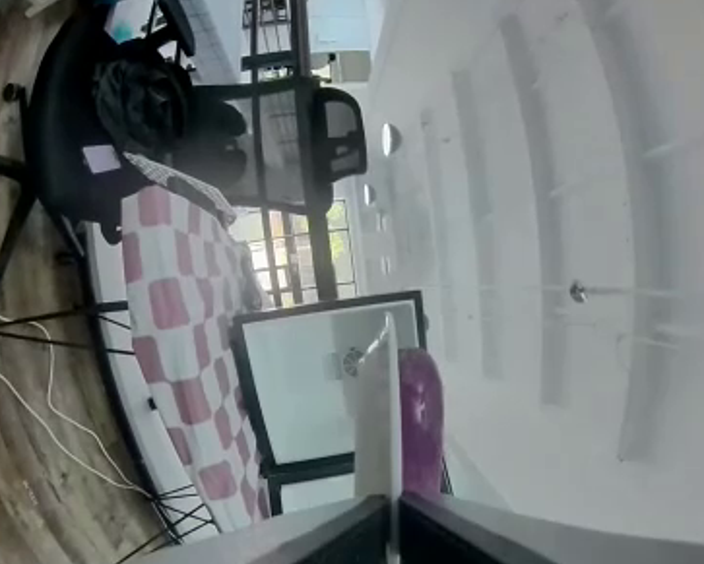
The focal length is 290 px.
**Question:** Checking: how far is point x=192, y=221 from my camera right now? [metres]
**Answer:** It's roughly 0.634 metres from the lens.

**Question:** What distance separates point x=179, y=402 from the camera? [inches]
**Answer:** Approximately 19.3 inches.

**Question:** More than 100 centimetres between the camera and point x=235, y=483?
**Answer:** no

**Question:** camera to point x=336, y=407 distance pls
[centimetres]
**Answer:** Approximately 91.5 centimetres.

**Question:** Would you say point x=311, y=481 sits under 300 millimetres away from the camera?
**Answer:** no

